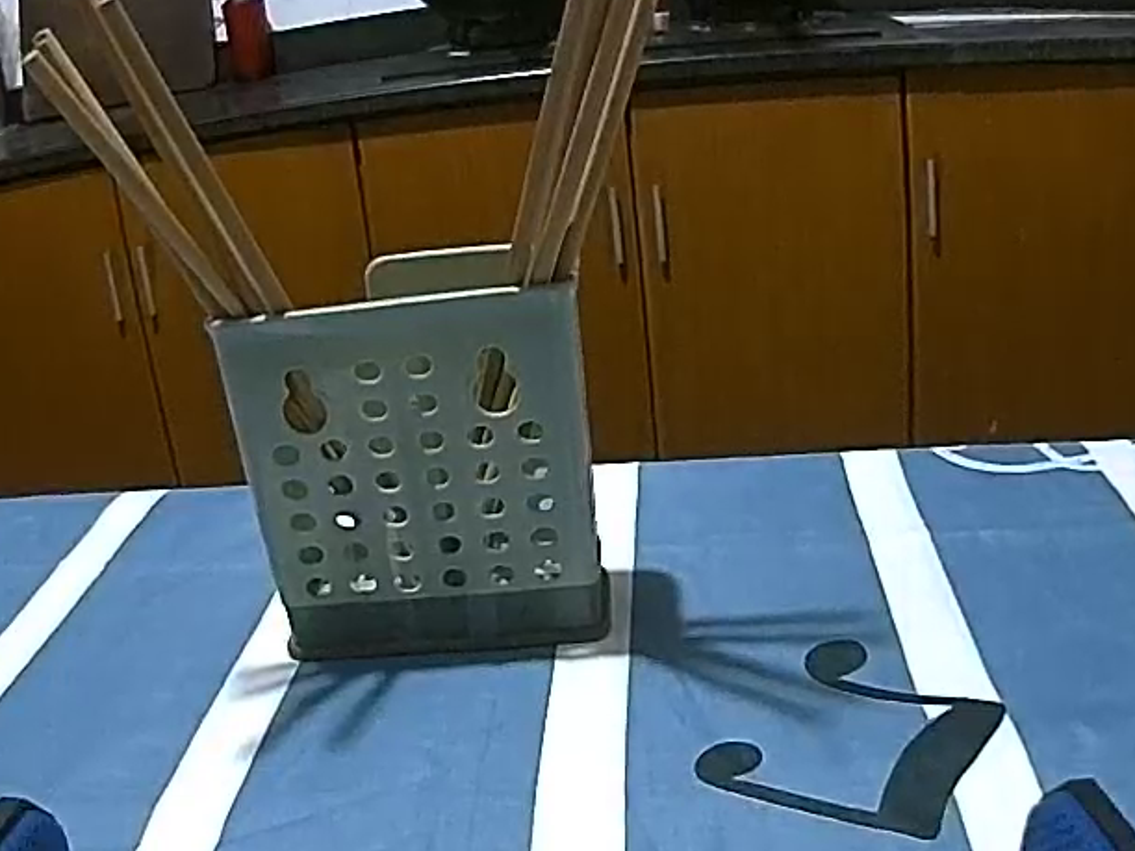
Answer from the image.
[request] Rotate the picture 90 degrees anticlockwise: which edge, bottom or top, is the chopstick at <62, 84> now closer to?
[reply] bottom
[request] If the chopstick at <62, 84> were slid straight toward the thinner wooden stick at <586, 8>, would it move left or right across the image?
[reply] right
